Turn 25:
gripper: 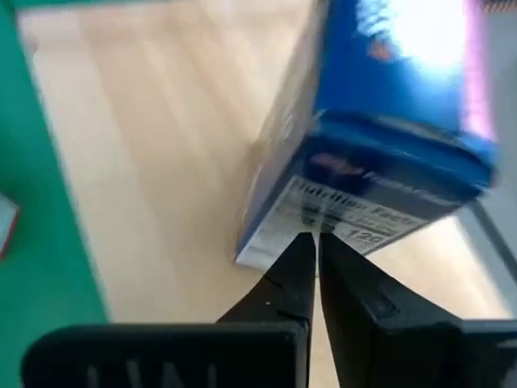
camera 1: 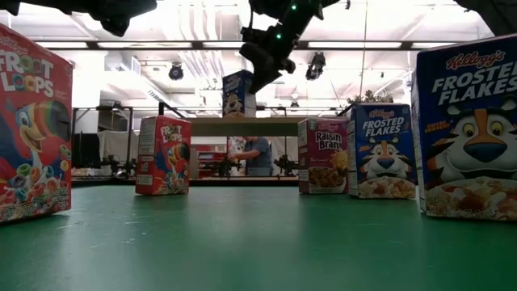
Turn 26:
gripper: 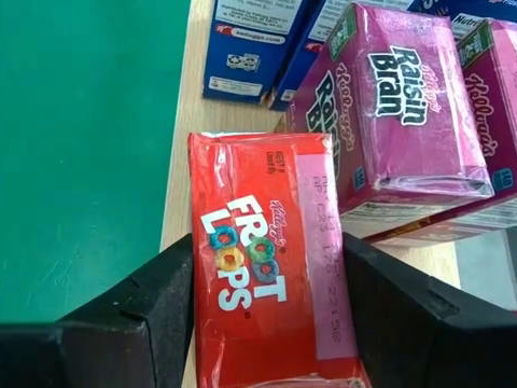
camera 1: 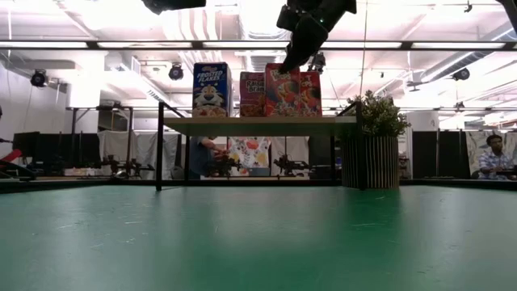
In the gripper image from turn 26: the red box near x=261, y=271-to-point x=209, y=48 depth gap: 9.7 centimeters
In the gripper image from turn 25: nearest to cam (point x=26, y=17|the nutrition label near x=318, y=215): the nutrition label near x=318, y=215
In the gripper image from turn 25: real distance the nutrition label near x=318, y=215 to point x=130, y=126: 13.1 centimeters
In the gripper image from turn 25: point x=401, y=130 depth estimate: 6.5 centimeters
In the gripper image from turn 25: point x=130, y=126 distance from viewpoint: 18.8 centimeters
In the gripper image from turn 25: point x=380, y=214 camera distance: 8.5 centimeters
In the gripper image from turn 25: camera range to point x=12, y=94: 33.5 centimeters
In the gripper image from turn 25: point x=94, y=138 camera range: 18.2 centimeters
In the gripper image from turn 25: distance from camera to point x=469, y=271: 19.7 centimeters
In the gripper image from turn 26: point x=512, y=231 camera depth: 142.9 centimeters
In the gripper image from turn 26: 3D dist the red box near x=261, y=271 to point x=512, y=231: 168.2 centimeters
